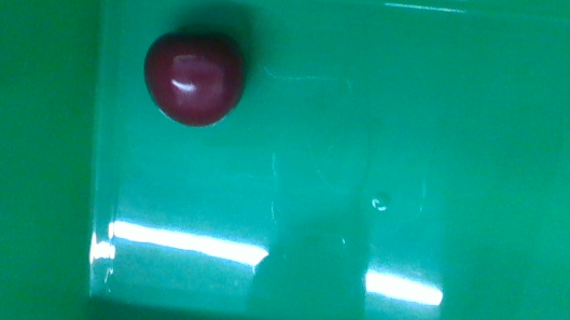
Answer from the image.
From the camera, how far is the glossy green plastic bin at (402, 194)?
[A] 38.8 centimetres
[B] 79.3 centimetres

[A]

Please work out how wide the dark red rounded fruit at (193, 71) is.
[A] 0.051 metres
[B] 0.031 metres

[A]

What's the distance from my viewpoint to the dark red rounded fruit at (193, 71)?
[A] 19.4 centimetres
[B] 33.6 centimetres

[B]

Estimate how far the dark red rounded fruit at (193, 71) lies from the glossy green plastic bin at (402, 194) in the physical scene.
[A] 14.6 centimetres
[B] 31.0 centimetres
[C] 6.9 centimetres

[A]

